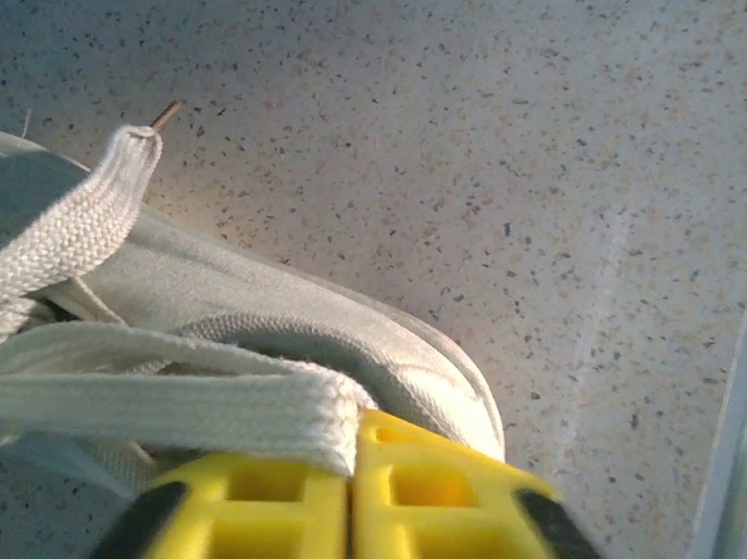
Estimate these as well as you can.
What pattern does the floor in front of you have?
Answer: The floor is pale with many small dark and tan speckles.
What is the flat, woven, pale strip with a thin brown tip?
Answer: A shoelace
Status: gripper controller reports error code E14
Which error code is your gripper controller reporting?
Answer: The gripper controller is reporting error code E14.
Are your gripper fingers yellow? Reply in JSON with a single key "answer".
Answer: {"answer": "yes"}
